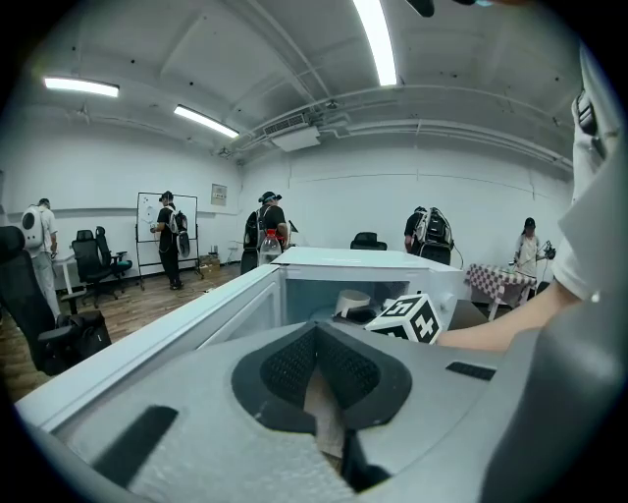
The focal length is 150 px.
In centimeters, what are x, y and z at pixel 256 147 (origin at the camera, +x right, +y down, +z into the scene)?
(-155.2, -275.1, 337.0)

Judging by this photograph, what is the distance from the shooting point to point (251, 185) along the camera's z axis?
380.4 cm

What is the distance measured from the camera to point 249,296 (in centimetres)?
17.5

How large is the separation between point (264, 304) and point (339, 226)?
2.737 metres

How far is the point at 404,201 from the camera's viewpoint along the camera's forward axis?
7.390 ft

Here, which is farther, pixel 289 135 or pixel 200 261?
pixel 200 261

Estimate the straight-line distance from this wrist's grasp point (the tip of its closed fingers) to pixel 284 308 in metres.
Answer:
0.242

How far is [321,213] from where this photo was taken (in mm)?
2981

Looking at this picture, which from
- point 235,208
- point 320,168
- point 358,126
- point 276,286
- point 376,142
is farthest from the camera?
point 235,208

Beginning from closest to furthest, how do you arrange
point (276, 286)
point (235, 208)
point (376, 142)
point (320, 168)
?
point (276, 286) < point (376, 142) < point (320, 168) < point (235, 208)

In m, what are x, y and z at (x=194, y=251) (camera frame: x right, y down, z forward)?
(-2.684, 0.020, 2.798)

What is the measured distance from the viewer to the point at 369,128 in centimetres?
191.9

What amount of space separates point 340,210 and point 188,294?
3.049 m

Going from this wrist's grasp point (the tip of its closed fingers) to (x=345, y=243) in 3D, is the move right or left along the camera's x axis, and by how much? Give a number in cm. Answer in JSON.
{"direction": "right", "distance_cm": 60.0}

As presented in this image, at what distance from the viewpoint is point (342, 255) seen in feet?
1.360

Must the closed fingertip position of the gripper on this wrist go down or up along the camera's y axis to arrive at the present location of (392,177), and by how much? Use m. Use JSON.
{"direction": "up", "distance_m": 1.340}

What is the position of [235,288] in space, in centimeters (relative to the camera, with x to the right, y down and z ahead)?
(-9.4, 4.6, 16.3)

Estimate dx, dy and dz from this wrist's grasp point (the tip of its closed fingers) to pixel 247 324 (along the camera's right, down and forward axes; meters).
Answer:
(-0.096, 0.046, 0.065)

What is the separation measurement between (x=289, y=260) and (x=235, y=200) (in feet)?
14.728

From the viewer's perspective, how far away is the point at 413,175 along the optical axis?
2.115m

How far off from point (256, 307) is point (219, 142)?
435.1 cm

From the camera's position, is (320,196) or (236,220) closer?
(320,196)

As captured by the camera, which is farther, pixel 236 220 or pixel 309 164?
pixel 236 220

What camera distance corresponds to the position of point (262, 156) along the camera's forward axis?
3561 millimetres

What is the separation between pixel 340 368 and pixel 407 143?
3.256m

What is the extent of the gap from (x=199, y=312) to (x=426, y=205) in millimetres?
2914

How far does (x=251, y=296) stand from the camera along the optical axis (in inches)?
7.08
